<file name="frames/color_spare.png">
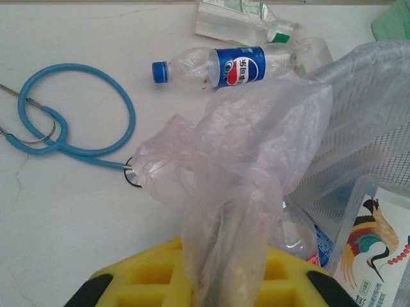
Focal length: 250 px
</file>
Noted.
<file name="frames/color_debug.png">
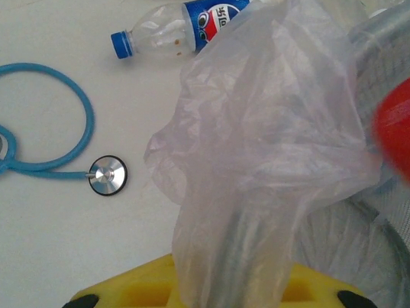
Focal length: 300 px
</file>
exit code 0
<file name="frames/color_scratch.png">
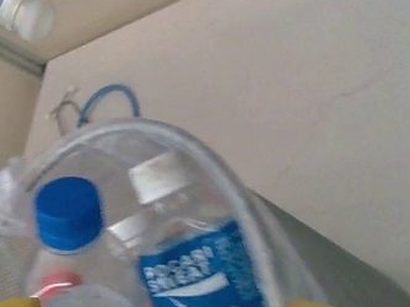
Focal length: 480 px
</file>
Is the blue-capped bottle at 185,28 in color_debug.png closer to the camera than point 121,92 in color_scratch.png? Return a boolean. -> true
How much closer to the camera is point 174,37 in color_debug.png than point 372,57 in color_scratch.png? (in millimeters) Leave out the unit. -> 161
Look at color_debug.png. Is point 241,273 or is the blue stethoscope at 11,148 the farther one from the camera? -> blue stethoscope at 11,148
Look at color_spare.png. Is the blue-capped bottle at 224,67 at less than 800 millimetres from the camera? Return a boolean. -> true
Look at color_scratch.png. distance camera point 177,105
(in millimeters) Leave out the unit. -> 682
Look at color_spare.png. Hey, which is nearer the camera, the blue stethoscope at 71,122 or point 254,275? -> point 254,275
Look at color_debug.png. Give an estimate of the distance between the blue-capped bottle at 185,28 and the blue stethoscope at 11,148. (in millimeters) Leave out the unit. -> 241
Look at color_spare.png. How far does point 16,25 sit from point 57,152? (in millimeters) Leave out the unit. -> 220
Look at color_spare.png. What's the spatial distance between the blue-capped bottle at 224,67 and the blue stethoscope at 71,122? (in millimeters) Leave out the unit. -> 233
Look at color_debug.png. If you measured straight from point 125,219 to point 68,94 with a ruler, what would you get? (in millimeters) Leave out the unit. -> 172
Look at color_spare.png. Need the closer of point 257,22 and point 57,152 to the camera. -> point 57,152
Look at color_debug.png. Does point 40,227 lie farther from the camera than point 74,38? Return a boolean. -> false
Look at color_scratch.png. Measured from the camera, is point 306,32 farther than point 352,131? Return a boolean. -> true
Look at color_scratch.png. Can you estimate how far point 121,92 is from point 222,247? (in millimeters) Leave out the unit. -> 574
